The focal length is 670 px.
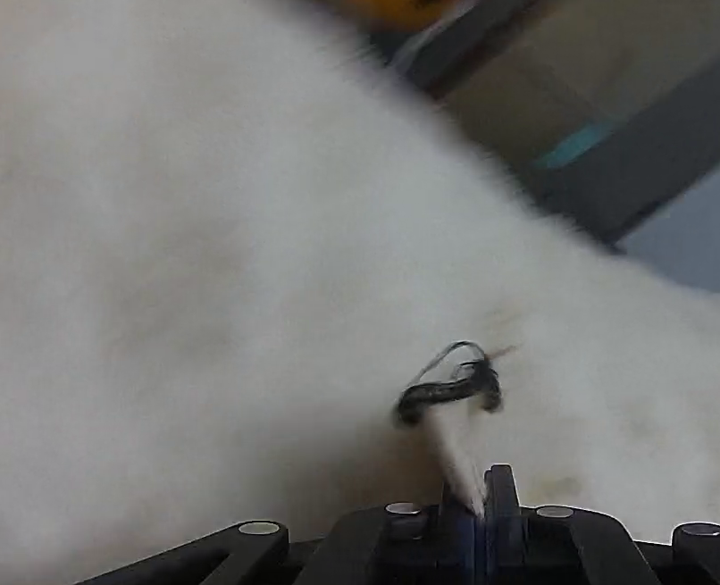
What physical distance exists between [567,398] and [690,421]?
0.193 m

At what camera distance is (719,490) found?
444 mm

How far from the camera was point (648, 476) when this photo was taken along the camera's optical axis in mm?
373

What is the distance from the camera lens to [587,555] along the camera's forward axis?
8.4 cm

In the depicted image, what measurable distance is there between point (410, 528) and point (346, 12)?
877 mm

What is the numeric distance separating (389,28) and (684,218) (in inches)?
79.75

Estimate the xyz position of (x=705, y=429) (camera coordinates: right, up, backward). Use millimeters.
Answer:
(281, -112, -499)

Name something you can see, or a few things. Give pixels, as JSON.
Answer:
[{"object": "blanket", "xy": [51, 135]}, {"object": "cream garment", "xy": [455, 456]}]

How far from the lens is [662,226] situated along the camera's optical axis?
2.546 meters

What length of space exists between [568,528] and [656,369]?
0.442 meters

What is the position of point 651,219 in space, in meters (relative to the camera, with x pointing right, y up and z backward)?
(1.178, 0.310, -2.583)

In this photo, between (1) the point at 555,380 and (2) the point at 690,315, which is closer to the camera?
(1) the point at 555,380

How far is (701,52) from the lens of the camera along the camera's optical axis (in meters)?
1.045

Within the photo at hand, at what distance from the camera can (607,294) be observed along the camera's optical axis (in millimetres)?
511

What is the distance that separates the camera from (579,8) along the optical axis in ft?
2.918

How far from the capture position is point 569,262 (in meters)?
0.494
